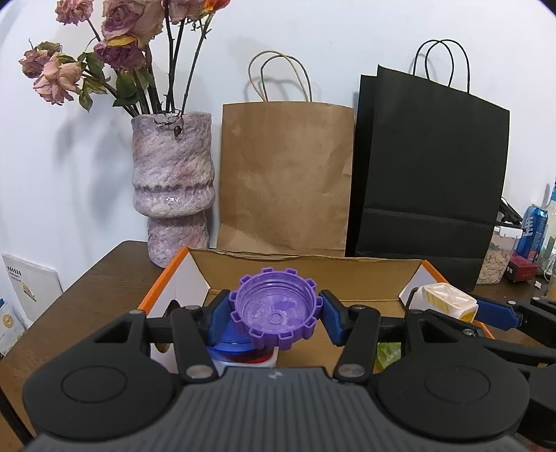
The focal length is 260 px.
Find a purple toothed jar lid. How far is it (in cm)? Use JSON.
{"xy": [277, 308], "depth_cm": 14.5}
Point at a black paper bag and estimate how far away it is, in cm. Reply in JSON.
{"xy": [431, 148], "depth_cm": 29.9}
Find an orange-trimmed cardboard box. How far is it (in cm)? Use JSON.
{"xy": [195, 275], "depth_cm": 31.2}
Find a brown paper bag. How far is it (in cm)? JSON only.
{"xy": [286, 154], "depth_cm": 36.1}
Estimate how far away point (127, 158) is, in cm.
43.8
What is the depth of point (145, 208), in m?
0.334
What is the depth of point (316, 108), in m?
0.340
